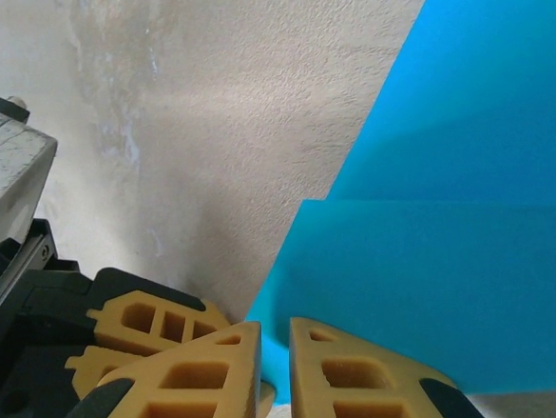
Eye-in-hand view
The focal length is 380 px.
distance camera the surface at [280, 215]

About 11.5 cm from the camera.

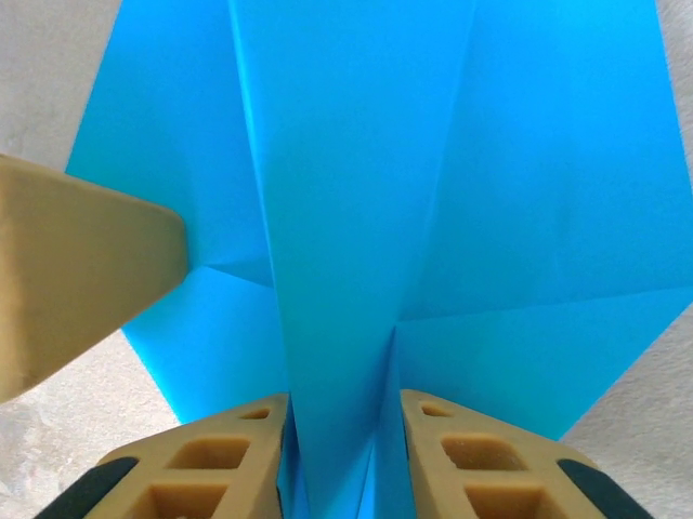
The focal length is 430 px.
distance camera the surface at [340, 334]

About 8.6 cm from the camera.

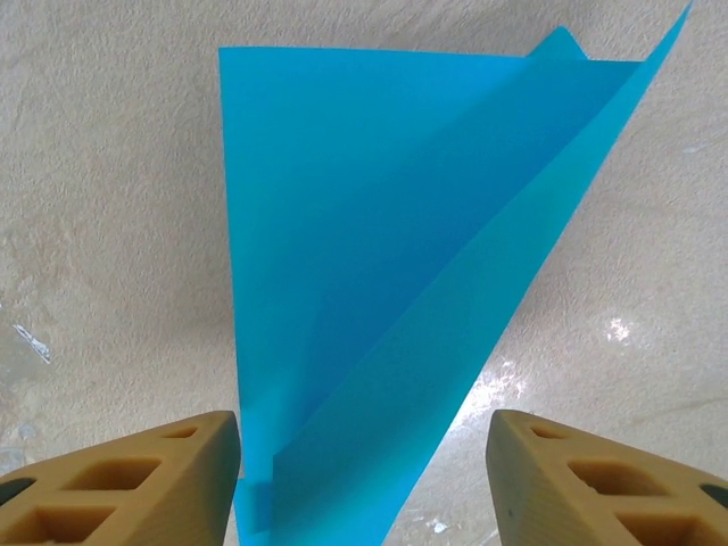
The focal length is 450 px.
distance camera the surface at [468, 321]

About 9.0 cm from the camera.

